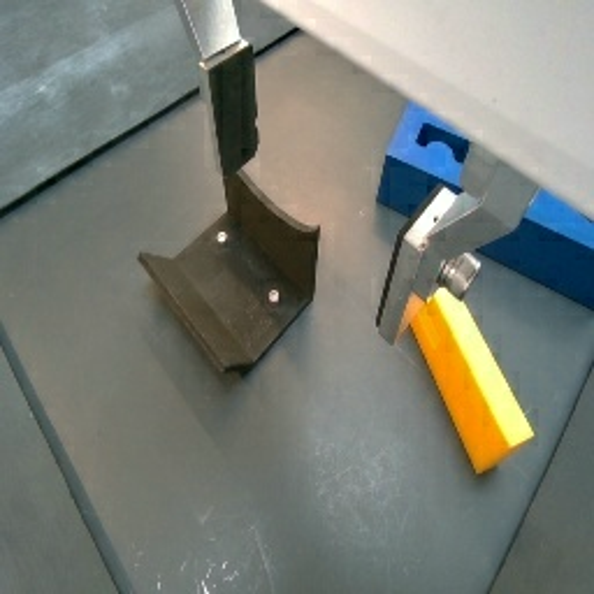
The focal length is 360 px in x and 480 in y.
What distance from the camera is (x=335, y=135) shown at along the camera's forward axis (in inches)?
17.75

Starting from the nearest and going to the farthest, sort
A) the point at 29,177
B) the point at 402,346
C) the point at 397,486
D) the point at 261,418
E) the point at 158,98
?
the point at 397,486, the point at 261,418, the point at 402,346, the point at 29,177, the point at 158,98

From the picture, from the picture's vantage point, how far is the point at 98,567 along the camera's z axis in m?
0.236

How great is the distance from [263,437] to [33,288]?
25.2cm

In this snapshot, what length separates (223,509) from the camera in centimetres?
26.5

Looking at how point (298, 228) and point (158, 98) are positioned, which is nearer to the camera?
point (298, 228)

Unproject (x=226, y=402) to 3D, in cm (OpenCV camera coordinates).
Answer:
(-5.3, 6.6, 30.0)

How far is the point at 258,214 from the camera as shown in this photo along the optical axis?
13.12 inches

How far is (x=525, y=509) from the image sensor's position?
26.6 cm

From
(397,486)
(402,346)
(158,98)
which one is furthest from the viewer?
(158,98)

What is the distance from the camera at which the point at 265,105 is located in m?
0.476

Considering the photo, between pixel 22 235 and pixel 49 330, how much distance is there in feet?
0.351

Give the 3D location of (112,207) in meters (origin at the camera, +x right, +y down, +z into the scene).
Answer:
(-0.195, -0.073, 0.394)

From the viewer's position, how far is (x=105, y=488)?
27.0 centimetres

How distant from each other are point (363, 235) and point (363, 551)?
0.224 m

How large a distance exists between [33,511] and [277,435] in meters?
0.169

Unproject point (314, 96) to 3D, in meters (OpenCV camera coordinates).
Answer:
(0.032, -0.203, 0.486)

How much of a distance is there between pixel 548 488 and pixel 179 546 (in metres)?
0.267

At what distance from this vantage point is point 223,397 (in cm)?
30.2

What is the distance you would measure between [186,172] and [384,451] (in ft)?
1.013

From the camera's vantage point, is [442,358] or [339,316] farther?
[339,316]

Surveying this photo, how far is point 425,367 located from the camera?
315 millimetres
